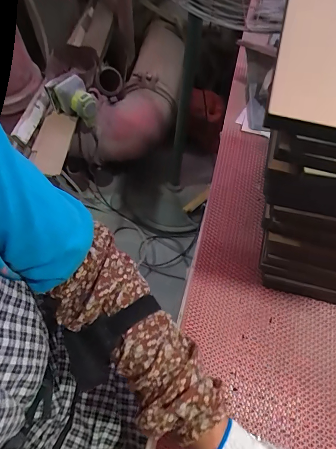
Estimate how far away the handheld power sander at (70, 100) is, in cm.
97.4
